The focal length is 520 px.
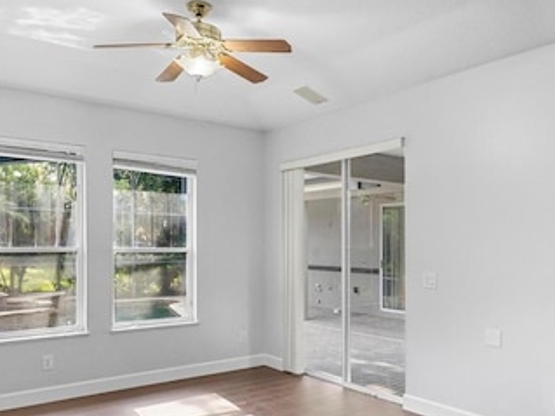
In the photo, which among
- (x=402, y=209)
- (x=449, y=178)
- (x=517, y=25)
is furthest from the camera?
(x=402, y=209)

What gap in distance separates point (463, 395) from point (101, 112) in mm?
4090

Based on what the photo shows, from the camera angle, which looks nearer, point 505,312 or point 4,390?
point 505,312

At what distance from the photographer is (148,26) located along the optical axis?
375cm

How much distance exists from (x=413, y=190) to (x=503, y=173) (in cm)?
82

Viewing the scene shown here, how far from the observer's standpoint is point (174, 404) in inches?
176

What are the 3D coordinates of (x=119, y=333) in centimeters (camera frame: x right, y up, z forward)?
(-152, -123, 505)

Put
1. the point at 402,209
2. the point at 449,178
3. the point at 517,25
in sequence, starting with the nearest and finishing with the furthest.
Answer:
the point at 517,25 → the point at 449,178 → the point at 402,209

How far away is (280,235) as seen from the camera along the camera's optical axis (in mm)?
5832

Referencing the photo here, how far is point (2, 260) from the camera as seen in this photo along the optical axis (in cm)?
463

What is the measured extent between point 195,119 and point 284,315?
232 centimetres

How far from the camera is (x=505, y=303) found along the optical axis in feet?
11.8

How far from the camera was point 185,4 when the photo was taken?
11.2 ft

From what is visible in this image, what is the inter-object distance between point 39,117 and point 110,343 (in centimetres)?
216

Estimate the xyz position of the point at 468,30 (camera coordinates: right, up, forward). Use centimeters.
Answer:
(131, 120, 355)

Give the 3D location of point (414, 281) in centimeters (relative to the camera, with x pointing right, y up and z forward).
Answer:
(117, -63, 427)

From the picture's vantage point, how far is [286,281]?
5685 millimetres

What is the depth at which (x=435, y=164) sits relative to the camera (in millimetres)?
4159

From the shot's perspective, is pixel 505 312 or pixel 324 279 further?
pixel 324 279

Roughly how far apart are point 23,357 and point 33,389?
0.29 metres

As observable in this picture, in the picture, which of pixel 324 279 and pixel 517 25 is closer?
pixel 517 25

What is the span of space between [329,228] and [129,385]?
255cm

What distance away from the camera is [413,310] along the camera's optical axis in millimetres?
4261
